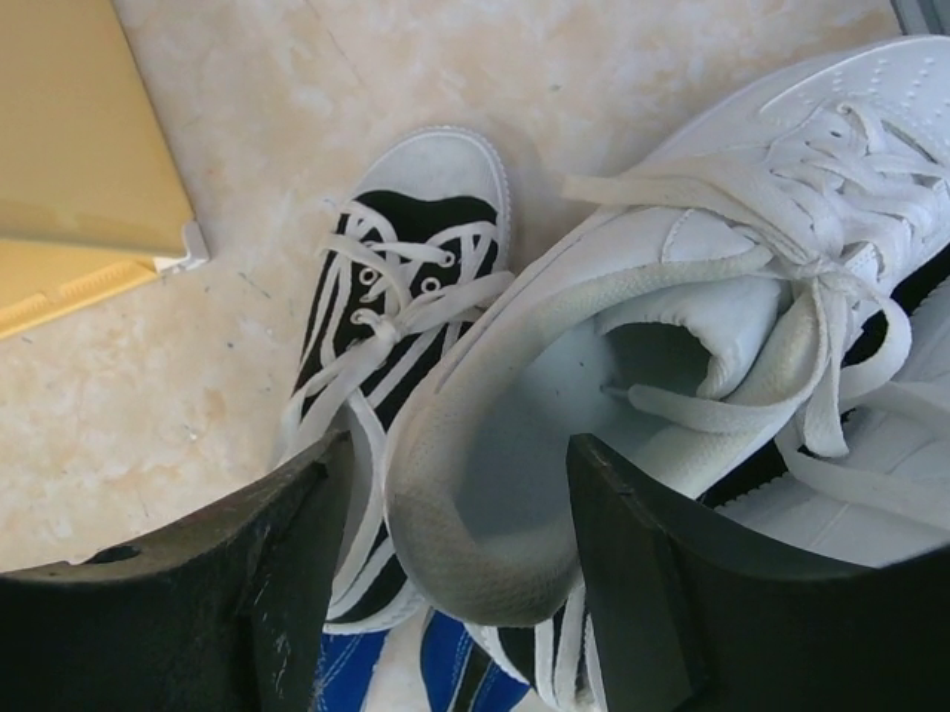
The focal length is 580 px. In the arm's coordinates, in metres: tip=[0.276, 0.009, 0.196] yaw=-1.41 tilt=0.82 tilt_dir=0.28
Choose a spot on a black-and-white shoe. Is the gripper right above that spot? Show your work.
Black-and-white shoe: pixel (417, 248)
Going straight down, the gripper lands at: (460, 439)
Offset right in the picture ≈ -0.035 m
Offset up in the picture ≈ 0.063 m
Picture right, in the arm's axes = (cos(yaw), sin(yaw)) = (cos(-1.41), sin(-1.41)) = (0.160, -0.987)
Picture up, in the arm's axes = (-sin(yaw), cos(yaw)) = (0.987, 0.160)
Move = offset right × picture right + offset up × picture up = -0.035 × (0.160, -0.987) + 0.063 × (0.987, 0.160) = (0.057, 0.045) m
New position = tip + move = (0.276, 0.009) + (0.057, 0.045) = (0.333, 0.054) m
Distance to move = √(0.057² + 0.045²) = 0.073 m
Lined up (within 0.02 m)? 0.073 ≥ 0.02, so no
